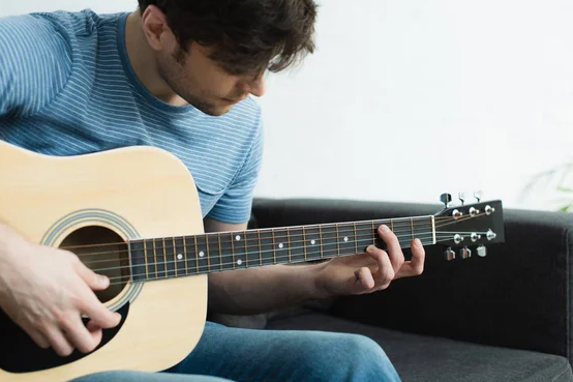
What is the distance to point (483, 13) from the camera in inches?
86.9

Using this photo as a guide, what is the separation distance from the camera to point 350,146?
224 centimetres

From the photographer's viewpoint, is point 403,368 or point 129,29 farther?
point 403,368

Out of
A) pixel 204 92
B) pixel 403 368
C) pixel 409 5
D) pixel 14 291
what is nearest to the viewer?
pixel 14 291

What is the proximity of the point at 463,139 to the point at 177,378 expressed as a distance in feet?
5.30

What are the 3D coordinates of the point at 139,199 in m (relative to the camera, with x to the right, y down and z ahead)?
(-0.22, 0.01, 1.03)

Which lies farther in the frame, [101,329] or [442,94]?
[442,94]

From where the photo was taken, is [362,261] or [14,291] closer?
[14,291]

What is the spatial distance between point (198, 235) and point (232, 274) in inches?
9.3

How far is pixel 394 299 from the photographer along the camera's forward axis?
5.72 ft

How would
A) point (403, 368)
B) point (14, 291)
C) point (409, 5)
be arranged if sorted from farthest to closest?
point (409, 5), point (403, 368), point (14, 291)

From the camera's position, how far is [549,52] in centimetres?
219

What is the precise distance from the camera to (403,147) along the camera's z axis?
2.27 metres

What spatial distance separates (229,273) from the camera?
50.5 inches

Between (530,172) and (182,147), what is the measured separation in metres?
1.44

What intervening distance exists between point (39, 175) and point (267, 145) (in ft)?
4.13

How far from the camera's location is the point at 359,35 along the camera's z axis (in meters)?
2.23

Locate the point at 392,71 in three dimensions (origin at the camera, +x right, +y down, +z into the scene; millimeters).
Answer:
(346, -389, 2240)

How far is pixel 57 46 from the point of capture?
1.03 metres

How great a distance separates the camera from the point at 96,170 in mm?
1004

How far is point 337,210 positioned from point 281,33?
866mm

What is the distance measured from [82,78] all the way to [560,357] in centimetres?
109

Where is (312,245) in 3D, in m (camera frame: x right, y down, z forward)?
(0.04, 0.09, 1.17)
